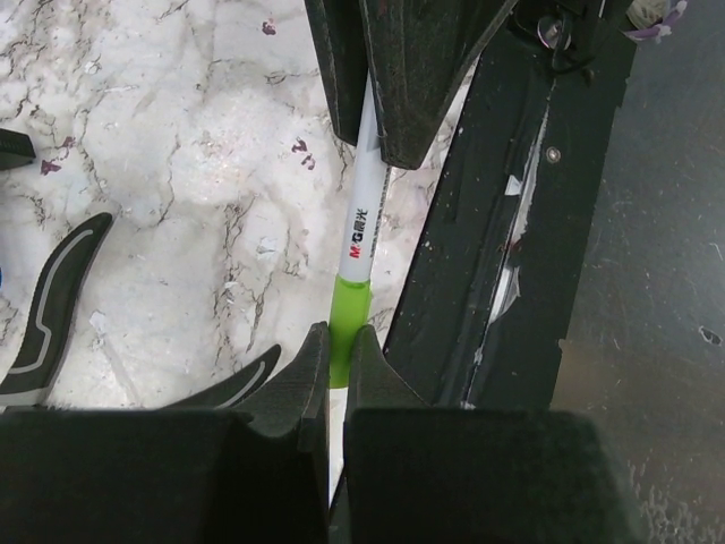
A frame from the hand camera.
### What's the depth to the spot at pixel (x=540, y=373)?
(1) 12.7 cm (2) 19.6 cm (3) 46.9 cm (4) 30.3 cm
(4)

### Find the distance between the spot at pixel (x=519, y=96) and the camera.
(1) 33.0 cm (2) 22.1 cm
(1)

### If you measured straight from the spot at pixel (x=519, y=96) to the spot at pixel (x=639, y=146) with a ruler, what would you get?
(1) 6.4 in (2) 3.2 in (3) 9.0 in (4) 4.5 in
(4)

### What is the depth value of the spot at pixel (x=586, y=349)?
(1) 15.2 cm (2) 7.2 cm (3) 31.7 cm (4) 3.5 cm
(3)

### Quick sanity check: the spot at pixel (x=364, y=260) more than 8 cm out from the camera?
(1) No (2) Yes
(2)

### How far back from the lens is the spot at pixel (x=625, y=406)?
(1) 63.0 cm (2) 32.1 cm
(2)

